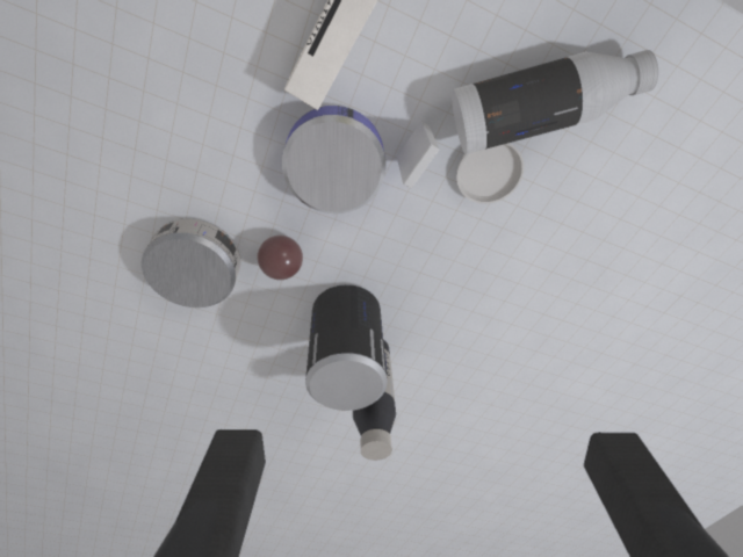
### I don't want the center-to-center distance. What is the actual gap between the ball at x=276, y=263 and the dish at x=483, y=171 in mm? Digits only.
156

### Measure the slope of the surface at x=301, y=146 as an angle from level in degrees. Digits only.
0

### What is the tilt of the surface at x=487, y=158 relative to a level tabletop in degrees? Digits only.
0

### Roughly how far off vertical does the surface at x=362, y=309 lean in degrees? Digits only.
0

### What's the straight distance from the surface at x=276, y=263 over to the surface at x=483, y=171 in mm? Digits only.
204

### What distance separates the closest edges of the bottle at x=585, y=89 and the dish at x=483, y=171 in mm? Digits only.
6

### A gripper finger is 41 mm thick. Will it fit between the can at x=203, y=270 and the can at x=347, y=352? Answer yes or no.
Yes

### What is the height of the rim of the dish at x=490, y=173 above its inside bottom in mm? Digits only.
8

